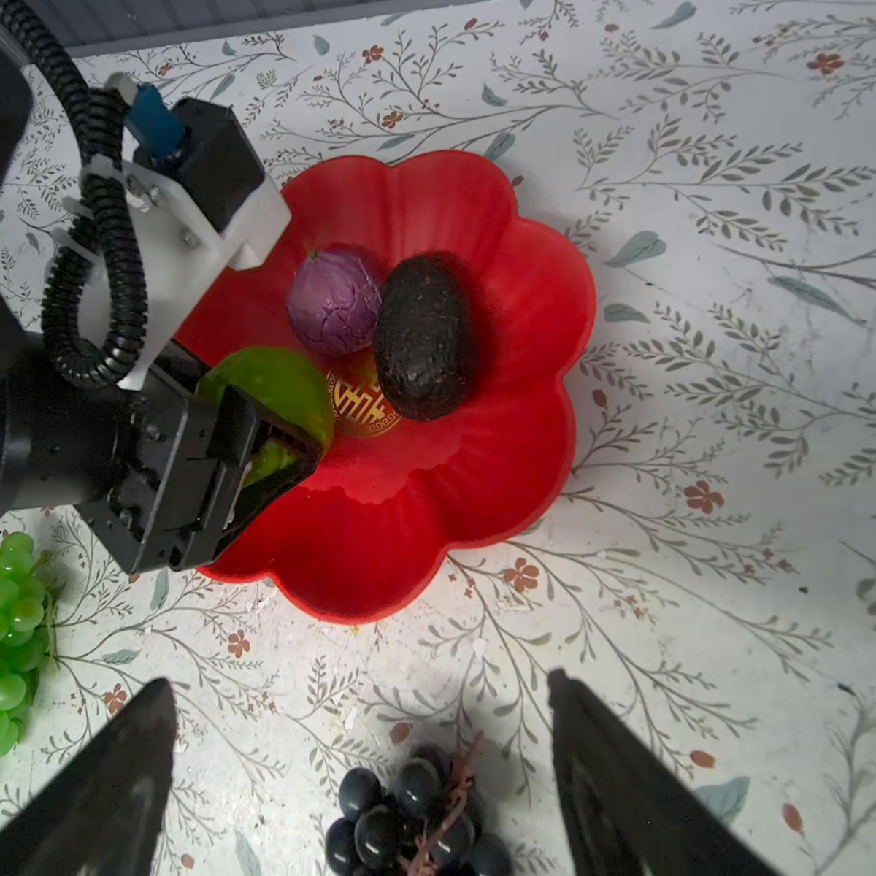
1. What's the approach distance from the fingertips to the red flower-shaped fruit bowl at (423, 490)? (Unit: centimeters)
~16.3cm
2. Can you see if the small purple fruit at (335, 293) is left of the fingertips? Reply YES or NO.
YES
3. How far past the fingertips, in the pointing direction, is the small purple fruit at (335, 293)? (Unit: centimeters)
~21.4cm
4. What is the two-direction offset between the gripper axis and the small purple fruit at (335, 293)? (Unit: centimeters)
left by 1.5cm, then up by 2.6cm
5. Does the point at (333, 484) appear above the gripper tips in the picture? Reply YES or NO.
YES
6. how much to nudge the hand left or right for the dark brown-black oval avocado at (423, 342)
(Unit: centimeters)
right by 3.0cm
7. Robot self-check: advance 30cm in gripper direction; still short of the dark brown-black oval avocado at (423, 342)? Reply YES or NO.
NO
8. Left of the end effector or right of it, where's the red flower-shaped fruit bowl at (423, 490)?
right
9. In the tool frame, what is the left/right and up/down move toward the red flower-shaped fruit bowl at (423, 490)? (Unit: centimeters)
right by 3.3cm, then down by 6.2cm
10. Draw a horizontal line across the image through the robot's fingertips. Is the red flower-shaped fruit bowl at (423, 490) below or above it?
above
